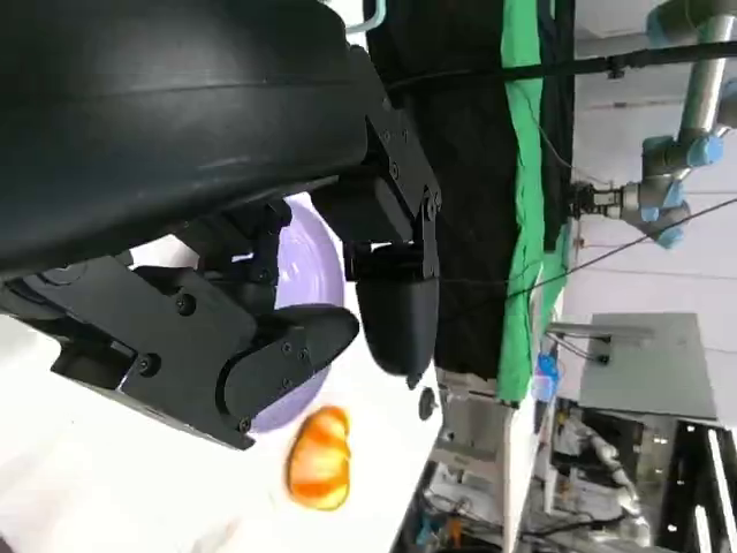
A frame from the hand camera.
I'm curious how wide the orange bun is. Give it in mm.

~61mm

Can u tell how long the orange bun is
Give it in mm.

~95mm

